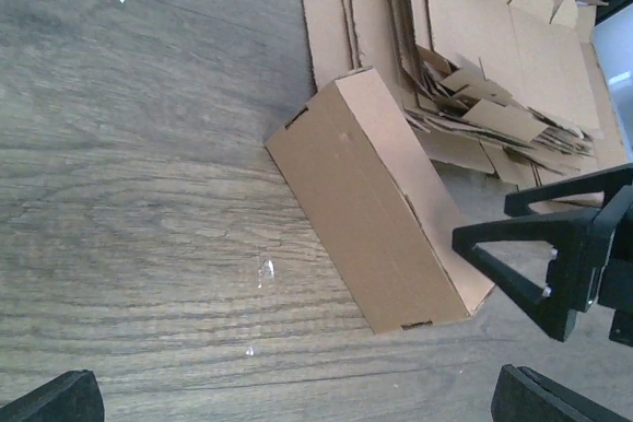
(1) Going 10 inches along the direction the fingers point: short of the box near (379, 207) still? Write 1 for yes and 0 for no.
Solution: 0
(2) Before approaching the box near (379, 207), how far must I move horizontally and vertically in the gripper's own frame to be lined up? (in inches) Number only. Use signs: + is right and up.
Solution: [+2.2, -1.3]
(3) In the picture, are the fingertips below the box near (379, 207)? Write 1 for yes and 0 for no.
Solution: 1
